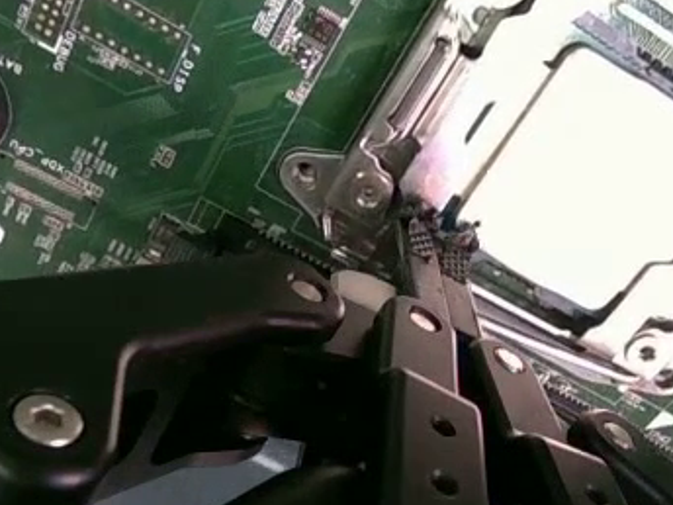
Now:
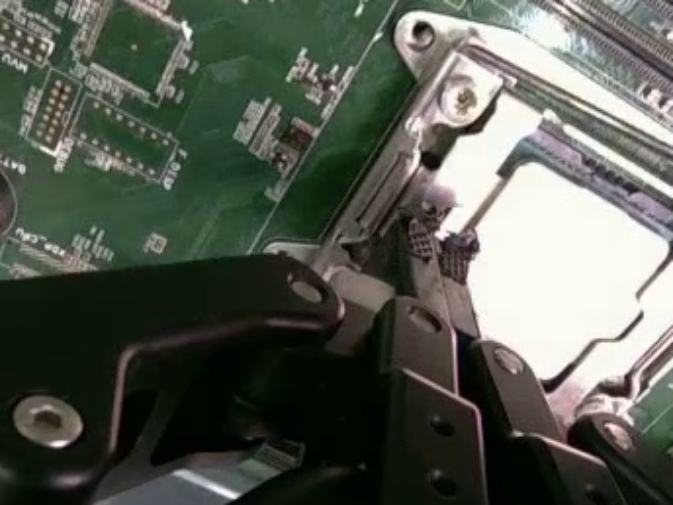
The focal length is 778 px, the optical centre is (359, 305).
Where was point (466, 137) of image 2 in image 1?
[511, 20]
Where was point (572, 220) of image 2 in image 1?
[627, 118]
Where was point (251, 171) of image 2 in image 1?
[271, 69]
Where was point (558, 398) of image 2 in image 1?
[606, 332]
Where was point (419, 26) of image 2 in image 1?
out of view
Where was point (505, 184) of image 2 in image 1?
[553, 76]
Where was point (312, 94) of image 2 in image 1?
out of view
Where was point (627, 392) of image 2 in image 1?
out of view
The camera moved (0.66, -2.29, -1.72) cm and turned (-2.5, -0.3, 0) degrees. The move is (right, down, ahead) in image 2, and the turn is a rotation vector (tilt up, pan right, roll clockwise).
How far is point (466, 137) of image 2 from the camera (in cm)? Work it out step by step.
Match in image 1: (511, 20)
Lens distortion: small
Corrected for the turn = (511, 20) rotated by (2.5, 0.3, 0) degrees = (518, -19)
Parallax in y = -19 − 137 = -156 px
Pixels from centre = -19 − 305 = -324 px
Depth = (focal length × move down − pixels from centre × move ahead) / parallax = (778 × (-2.29) − (-324) × (-1.72)) / (-156) = (-1781.62 − 557.28) / (-156) = -2338.9 / (-156) = 15.0 cm
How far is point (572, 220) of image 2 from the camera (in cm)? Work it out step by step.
Match in image 1: (627, 118)
Lens distortion: small
Corrected for the turn = (627, 118) rotated by (2.5, 0.3, 0) degrees = (635, 81)
Parallax in y = 81 − 220 = -139 px
Pixels from centre = 81 − 305 = -224 px
Depth = (focal length × move down − pixels from centre × move ahead) / parallax = (778 × (-2.29) − (-224) × (-1.72)) / (-139) = (-1781.62 − 385.28) / (-139) = -2166.9 / (-139) = 15.6 cm
